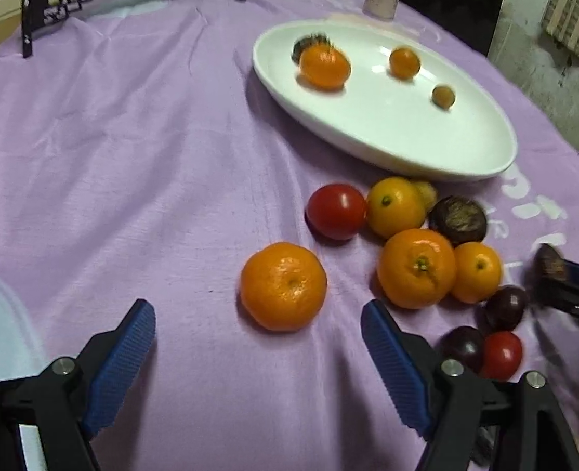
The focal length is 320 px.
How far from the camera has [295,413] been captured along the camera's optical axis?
0.121m

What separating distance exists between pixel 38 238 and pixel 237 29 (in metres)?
0.343

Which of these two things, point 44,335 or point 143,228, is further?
point 143,228

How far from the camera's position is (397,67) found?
0.295 metres

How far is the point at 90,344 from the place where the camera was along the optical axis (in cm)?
7.8

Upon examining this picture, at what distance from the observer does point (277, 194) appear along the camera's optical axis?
0.186m

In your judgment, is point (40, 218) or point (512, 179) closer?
point (40, 218)

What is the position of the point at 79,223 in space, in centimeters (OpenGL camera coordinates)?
(-11.6, 0.6, -15.0)

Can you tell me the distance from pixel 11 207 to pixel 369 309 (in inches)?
8.34

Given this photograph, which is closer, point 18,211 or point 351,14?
point 18,211

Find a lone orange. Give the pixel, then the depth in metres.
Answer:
(283, 285), 0.127 metres

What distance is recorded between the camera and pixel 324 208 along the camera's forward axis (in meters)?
0.163

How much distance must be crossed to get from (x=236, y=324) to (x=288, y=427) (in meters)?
0.052

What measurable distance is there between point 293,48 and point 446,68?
18.7cm

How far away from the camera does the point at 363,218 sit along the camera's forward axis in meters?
0.166

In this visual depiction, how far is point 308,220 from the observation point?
0.179 m

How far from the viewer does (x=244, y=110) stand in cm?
23.0

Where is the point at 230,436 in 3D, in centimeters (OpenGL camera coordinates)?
(-2.2, -8.2, -11.0)
